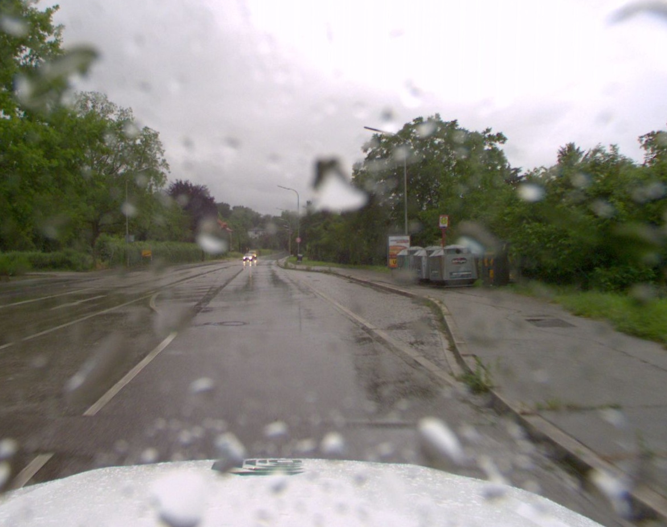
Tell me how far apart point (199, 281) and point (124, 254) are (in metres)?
22.5

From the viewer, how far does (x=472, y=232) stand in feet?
96.1

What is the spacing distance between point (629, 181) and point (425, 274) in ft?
27.1

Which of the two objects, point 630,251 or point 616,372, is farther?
point 630,251

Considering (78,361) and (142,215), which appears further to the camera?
(142,215)

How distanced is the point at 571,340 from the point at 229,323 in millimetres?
6348

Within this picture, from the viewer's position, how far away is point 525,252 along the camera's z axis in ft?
66.1

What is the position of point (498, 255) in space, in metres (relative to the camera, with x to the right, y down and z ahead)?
(5.68, -0.32, 20.91)

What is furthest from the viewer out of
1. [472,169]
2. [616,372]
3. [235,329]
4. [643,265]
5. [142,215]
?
[142,215]

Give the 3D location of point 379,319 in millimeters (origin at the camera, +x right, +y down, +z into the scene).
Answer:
(954, 1242, 12888)

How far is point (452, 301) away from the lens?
16380 millimetres

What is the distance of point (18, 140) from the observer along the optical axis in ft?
69.1

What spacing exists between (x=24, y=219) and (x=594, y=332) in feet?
89.9

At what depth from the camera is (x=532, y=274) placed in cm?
2112

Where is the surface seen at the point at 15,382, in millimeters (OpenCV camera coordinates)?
(-3803, 1400, 6110)

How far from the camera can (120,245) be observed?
4618cm

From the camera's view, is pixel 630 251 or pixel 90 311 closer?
pixel 90 311

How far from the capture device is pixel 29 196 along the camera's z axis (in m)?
27.4

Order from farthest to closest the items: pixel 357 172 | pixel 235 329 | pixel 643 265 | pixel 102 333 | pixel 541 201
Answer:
pixel 357 172
pixel 541 201
pixel 643 265
pixel 235 329
pixel 102 333

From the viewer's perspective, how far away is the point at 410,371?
24.2 feet

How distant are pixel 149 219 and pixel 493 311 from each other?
56.0 meters

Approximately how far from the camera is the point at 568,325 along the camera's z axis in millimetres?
10794

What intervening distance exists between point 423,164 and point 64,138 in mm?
28505
